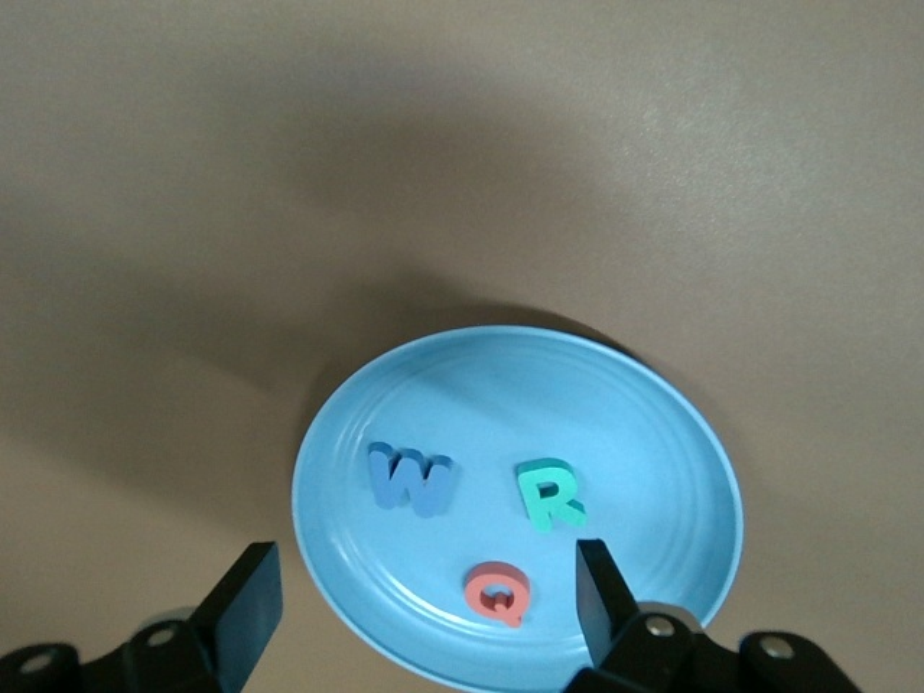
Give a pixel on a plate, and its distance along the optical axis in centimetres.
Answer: (x=650, y=432), 24.1 centimetres
